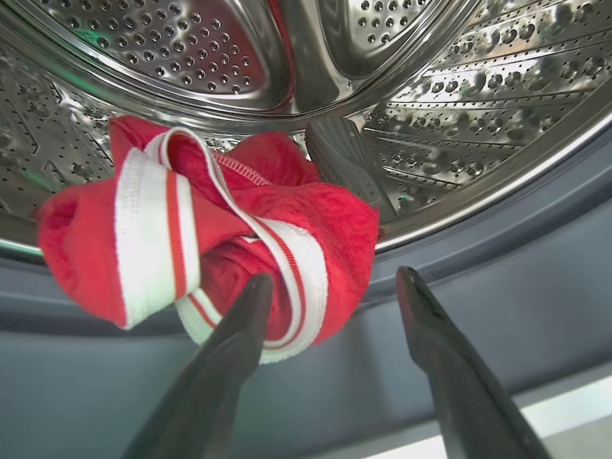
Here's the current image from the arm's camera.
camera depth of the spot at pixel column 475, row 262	13.3 cm
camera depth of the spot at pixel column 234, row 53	31.0 cm
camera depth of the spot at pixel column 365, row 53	31.0 cm
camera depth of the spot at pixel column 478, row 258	13.2 cm
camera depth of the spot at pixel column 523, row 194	12.8 cm
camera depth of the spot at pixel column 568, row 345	9.9 cm
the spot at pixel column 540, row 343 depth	10.4 cm
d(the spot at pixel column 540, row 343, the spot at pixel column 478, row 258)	4.1 cm
